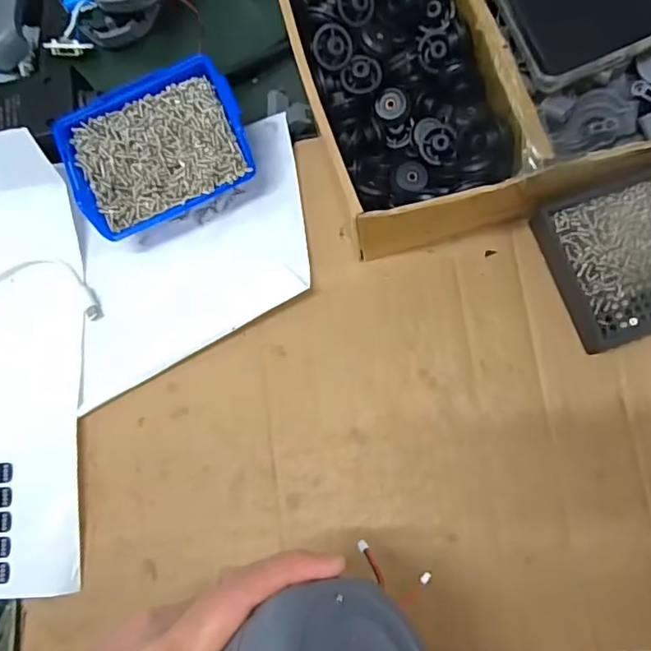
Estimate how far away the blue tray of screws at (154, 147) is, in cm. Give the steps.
Opposite edges: (69, 185), (240, 109)
Physical span ≈ 11.9 cm
Span in the image = √((240 - 69)² + (185 - 109)²) = 187 px
Focal length ≈ 550 px
Distance from the camera = focal length · physical span / span in the image = 550 · 11.9 / 187 = 35.0 cm
